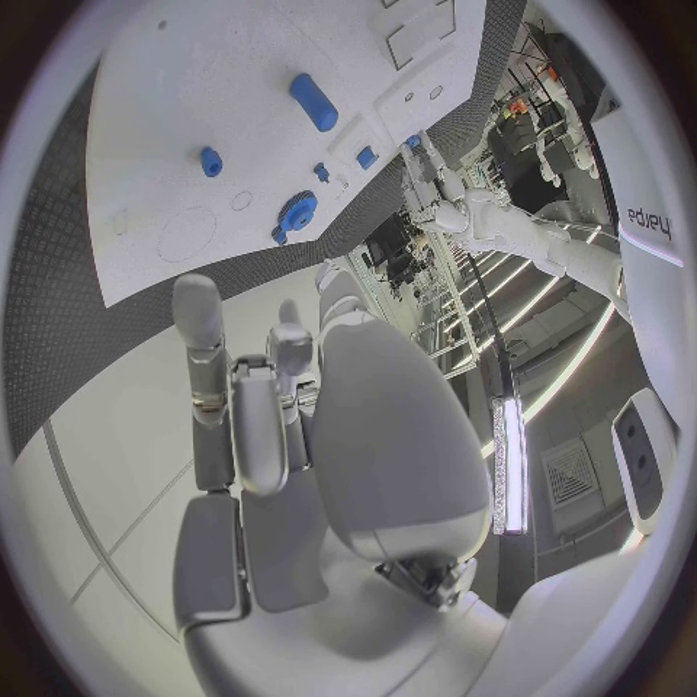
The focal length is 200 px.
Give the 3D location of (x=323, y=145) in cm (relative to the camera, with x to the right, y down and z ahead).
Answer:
(-2.1, -18.1, 17.5)

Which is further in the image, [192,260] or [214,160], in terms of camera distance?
[192,260]

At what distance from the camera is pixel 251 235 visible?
242 millimetres

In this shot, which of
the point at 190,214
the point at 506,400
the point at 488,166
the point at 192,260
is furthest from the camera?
the point at 488,166

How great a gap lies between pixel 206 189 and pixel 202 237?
0.059m

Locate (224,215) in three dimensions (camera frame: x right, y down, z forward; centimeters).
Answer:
(-12.7, -11.5, 17.1)

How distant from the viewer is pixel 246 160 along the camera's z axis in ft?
0.430

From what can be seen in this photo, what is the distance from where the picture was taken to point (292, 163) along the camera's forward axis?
0.173 m

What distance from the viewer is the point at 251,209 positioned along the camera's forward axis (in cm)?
19.7

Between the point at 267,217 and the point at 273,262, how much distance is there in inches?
6.10

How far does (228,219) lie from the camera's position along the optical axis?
18.2 centimetres

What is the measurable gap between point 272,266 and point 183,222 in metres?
0.267

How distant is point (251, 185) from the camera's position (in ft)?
0.535

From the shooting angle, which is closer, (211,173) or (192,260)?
(211,173)

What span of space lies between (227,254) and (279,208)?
0.292 ft

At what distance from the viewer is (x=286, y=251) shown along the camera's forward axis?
1.259 feet

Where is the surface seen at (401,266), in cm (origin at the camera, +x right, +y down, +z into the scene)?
(53.1, -58.5, 165.6)

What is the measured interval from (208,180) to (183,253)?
8.3 cm

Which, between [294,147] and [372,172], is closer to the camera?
[294,147]

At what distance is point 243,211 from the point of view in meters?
0.187

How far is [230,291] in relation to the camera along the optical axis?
0.338 metres

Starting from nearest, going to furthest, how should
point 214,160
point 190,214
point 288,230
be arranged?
point 214,160
point 190,214
point 288,230

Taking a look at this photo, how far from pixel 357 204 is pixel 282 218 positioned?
0.767 feet
